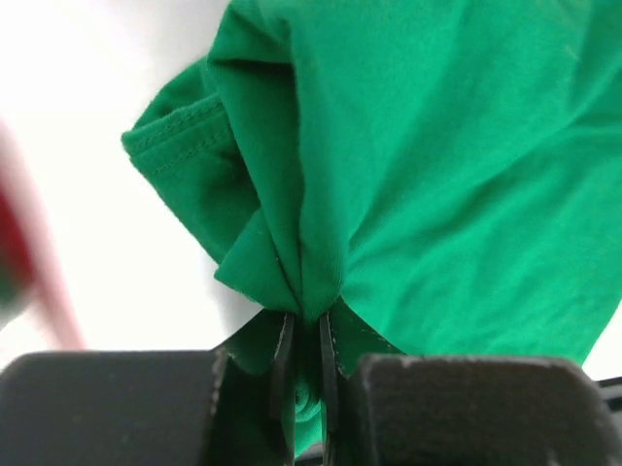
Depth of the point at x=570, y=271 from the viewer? 21.6 cm
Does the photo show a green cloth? yes
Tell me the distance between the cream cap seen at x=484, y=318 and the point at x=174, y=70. I don't see the cream cap anywhere in the frame.
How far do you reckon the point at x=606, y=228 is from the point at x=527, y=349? 8.5 cm
